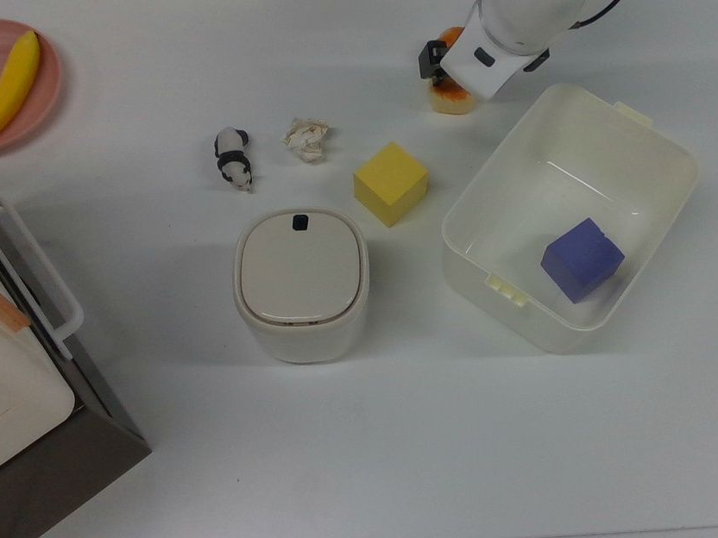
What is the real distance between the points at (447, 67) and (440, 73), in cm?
14.6
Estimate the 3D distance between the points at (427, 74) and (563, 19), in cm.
25.9
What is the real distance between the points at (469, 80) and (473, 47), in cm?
3.2
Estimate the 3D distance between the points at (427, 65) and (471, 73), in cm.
12.7
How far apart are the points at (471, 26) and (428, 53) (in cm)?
12.0
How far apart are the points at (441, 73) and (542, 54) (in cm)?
11.9
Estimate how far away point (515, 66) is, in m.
0.760
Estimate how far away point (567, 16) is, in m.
0.665
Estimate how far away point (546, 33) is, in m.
0.695
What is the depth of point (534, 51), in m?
0.751
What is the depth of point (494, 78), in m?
0.762
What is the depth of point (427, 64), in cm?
87.7
